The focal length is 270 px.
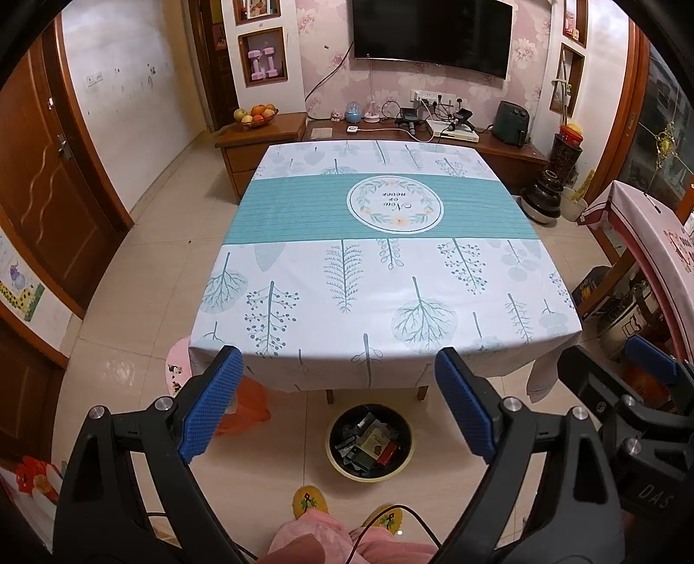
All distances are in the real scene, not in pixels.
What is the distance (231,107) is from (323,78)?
1.663 m

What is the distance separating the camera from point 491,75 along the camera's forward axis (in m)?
1.276

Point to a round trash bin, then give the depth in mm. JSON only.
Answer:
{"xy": [369, 442], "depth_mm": 676}

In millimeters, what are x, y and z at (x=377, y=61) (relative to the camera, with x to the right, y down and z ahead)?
(241, -1388, 1341)

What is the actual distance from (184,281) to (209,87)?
2488 millimetres

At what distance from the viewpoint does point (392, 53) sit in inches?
49.20

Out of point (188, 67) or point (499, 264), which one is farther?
point (188, 67)

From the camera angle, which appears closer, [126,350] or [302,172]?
[302,172]

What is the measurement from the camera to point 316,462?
0.764 m

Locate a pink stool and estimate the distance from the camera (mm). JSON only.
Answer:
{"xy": [178, 368], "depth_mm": 670}

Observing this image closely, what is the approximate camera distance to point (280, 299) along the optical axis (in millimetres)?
403

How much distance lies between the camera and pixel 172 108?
1927mm

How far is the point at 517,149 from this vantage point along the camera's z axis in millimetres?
1479

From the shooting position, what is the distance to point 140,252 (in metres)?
1.442

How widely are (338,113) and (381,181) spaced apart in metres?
1.384

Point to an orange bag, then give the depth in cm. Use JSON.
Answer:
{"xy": [251, 403], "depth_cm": 79.5}

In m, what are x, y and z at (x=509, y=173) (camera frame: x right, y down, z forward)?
(1.197, -0.708, 1.536)

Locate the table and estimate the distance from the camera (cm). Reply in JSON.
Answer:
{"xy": [381, 277], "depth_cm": 42.0}

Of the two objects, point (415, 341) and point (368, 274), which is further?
point (368, 274)

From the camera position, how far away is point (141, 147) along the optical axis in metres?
1.645

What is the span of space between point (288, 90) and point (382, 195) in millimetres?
1388
